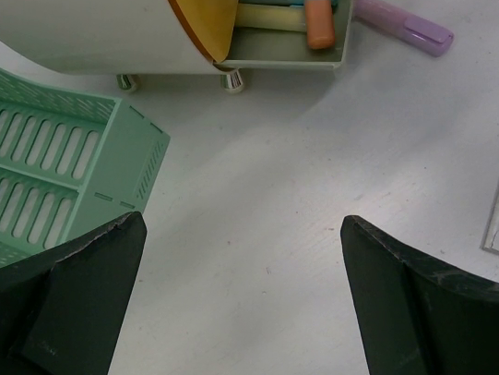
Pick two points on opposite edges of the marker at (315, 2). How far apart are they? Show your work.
Actual size ≈ 2.3 cm
Edges: (304, 3), (330, 1)
Size in the image = √((330 − 304)² + (3 − 1)²) = 26 px
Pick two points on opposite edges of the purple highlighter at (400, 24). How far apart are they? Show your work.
Actual size ≈ 2.4 cm
Edges: (395, 35), (407, 11)
Size in the image = √((407 − 395)² + (35 − 11)²) = 27 px
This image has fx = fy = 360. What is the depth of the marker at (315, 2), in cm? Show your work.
Depth = focal length × actual size ÷ size in the image = 360 × 2.3 ÷ 26 = 31.8 cm
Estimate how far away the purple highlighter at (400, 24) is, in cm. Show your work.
Depth = focal length × actual size ÷ size in the image = 360 × 2.4 ÷ 27 = 32.0 cm
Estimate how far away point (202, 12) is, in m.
0.236
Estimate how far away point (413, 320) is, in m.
0.082
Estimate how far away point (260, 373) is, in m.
0.301
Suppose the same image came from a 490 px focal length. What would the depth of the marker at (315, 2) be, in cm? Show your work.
Depth = focal length × actual size ÷ size in the image = 490 × 2.3 ÷ 26 = 43.3 cm
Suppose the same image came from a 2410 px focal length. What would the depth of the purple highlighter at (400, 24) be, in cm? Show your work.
Depth = focal length × actual size ÷ size in the image = 2410 × 2.4 ÷ 27 = 214.2 cm
